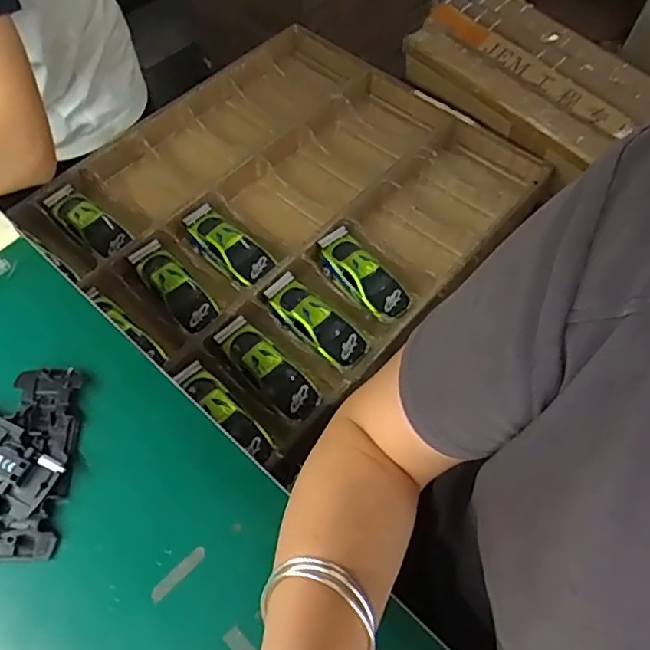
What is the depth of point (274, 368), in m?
0.59
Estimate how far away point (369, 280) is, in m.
0.65
